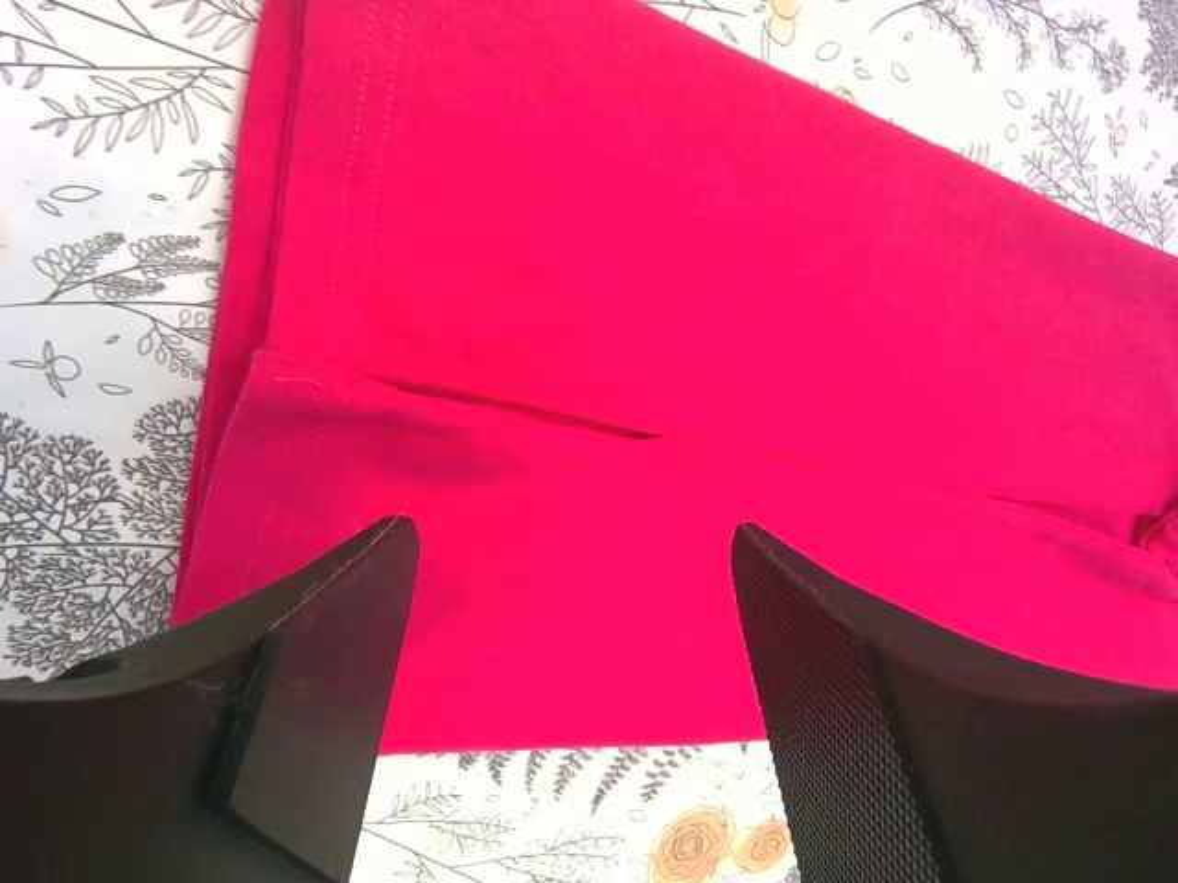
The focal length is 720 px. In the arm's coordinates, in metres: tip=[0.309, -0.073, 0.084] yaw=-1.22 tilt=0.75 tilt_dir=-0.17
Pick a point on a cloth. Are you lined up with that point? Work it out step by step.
Cloth: pixel (497, 335)
Going straight down, the gripper lands at: (482, 466)
Gap right in the picture ≈ 0.005 m
Gap up in the picture ≈ 0.035 m
Picture right, in the arm's axes = (cos(yaw), sin(yaw)) = (cos(-1.22), sin(-1.22)) = (0.344, -0.939)
Picture up, in the arm's axes = (-sin(yaw), cos(yaw)) = (0.939, 0.344)
Move = gap right × picture right + gap up × picture up = 0.005 × (0.344, -0.939) + 0.035 × (0.939, 0.344) = (0.035, 0.007) m
New position = tip + move = (0.309, -0.073) + (0.035, 0.007) = (0.344, -0.066) m
Distance to move = √(0.035² + 0.007²) = 0.036 m
Lined up (within 0.02 m)? 0.036 ≥ 0.02, so no
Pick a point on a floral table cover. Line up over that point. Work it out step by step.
Floral table cover: pixel (1053, 92)
Going straight down, the gripper lands at: (482, 466)
Gap right in the picture ≈ 0.223 m
Gap up in the picture ≈ 0.118 m
Picture right, in the arm's axes = (cos(yaw), sin(yaw)) = (cos(-1.22), sin(-1.22)) = (0.344, -0.939)
Picture up, in the arm's axes = (-sin(yaw), cos(yaw)) = (0.939, 0.344)
Move = gap right × picture right + gap up × picture up = 0.223 × (0.344, -0.939) + 0.118 × (0.939, 0.344) = (0.188, -0.169) m
New position = tip + move = (0.309, -0.073) + (0.188, -0.169) = (0.497, -0.242) m
Distance to move = √(0.188² + (-0.169)²) = 0.253 m
Lined up to begin with (within 0.02 m)? 0.253 ≥ 0.02, so no
